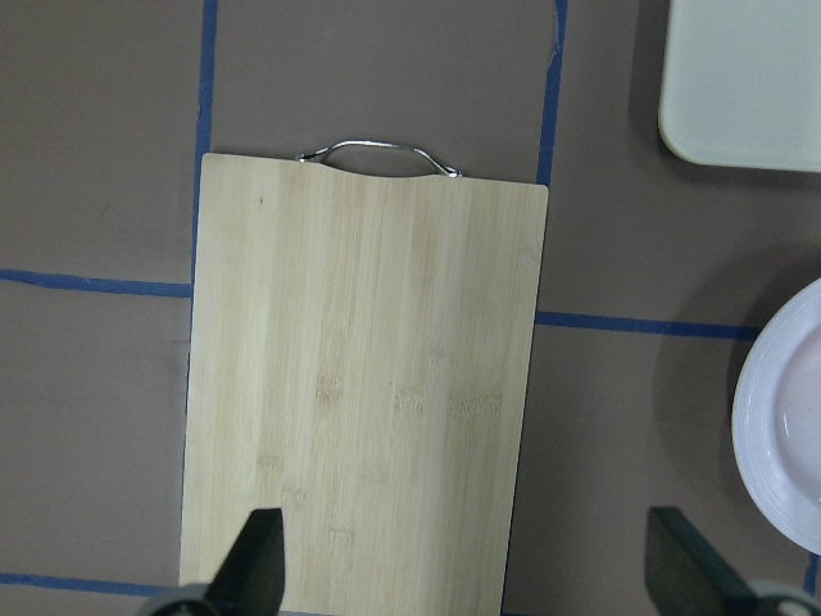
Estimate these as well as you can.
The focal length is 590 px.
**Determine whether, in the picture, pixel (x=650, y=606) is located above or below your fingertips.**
In the picture, pixel (x=650, y=606) is below the fingertips.

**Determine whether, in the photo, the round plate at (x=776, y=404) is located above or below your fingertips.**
In the photo, the round plate at (x=776, y=404) is above the fingertips.

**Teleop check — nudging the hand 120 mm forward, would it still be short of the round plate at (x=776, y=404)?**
yep

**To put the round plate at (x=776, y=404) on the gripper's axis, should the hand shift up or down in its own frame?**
In the gripper frame, pointing straight at the round plate at (x=776, y=404) requires the gripper to move down.

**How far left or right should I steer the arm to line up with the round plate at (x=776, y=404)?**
With respect to the gripper tips, the lateral displacement of the round plate at (x=776, y=404) is 241 mm right.

